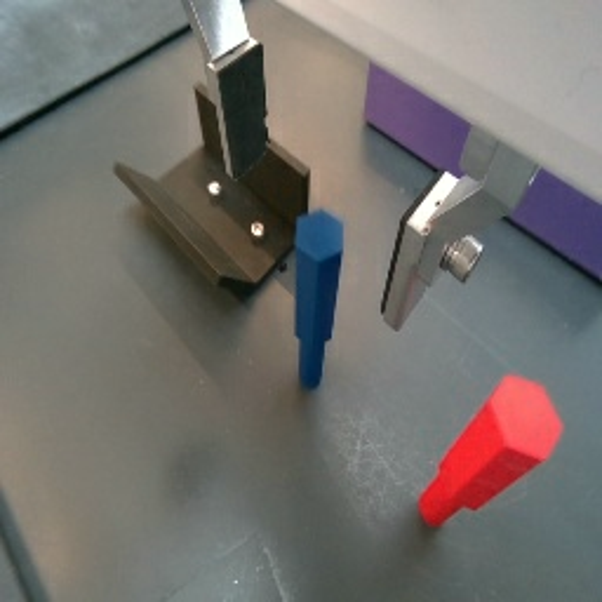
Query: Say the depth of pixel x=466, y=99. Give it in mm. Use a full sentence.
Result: The range from the camera to pixel x=466, y=99 is 68 millimeters.
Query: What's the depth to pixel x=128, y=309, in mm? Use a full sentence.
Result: The distance between the lens and pixel x=128, y=309 is 259 millimeters.
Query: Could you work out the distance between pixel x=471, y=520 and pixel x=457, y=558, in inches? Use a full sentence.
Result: The segment joining pixel x=471, y=520 and pixel x=457, y=558 has a length of 0.7 inches.
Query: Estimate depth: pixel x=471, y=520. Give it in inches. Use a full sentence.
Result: In camera coordinates, pixel x=471, y=520 has a depth of 7.8 inches.
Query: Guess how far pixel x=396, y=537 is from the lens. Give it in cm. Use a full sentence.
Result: Measured from the camera, pixel x=396, y=537 is 19.5 centimeters away.
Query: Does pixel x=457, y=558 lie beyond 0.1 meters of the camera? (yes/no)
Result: yes
